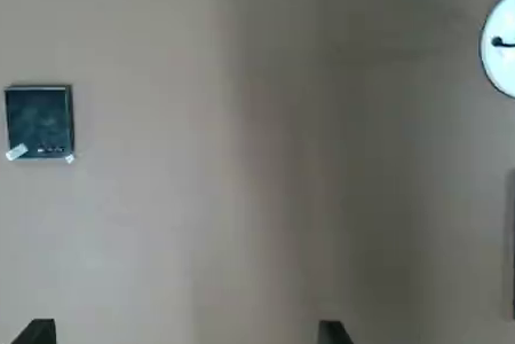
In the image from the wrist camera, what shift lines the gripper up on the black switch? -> 203 millimeters to the left; 79 millimeters up
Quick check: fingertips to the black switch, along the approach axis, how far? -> Approx. 378 millimeters
